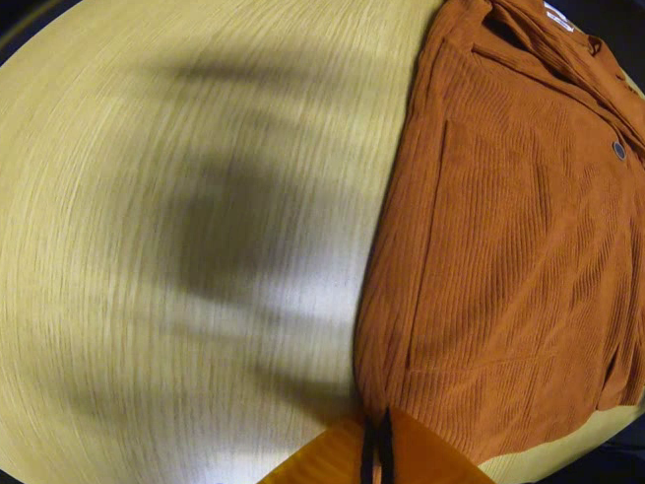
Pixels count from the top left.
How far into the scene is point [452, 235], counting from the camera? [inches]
Estimated at 6 in.
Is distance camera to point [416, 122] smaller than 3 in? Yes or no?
No
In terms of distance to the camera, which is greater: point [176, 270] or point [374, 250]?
Point [374, 250] is further away.
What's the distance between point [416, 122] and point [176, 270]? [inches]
My estimate is 5 in.
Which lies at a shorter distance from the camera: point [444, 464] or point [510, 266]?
Point [444, 464] is nearer.
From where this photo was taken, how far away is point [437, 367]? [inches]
5 in.
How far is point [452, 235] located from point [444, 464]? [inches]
The distance is about 5 in.
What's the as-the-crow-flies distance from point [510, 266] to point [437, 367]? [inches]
It comes to 3 in.
